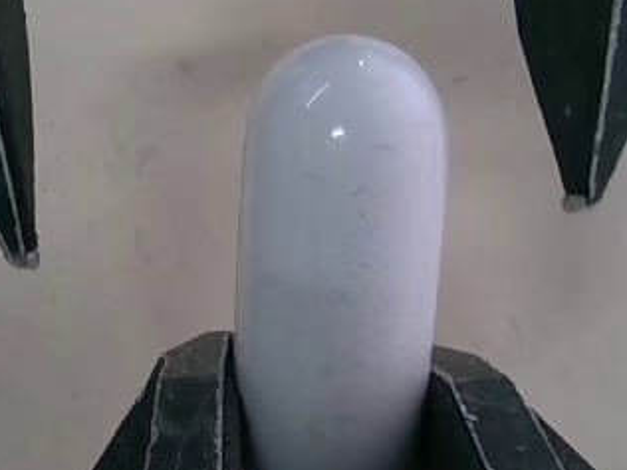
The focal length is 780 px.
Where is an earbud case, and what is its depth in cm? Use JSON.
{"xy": [342, 238], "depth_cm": 7.4}
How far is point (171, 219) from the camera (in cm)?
15.9
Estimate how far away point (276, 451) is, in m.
0.080
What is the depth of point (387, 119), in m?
0.075
